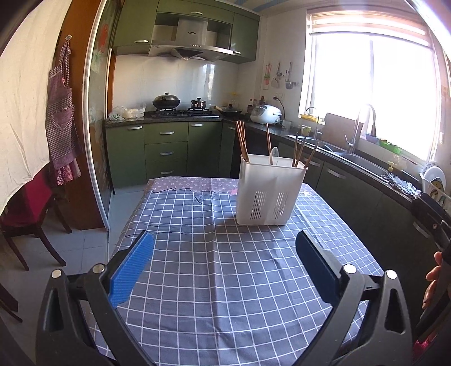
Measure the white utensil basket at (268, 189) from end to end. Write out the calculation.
Actual size ≈ 16.0 cm
Opposite edges: (267, 224), (274, 158)
Size in the image = √((274 - 267)² + (224 - 158)²) = 66 px
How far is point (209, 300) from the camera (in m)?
0.226
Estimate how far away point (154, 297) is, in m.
0.216
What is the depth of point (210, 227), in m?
0.386
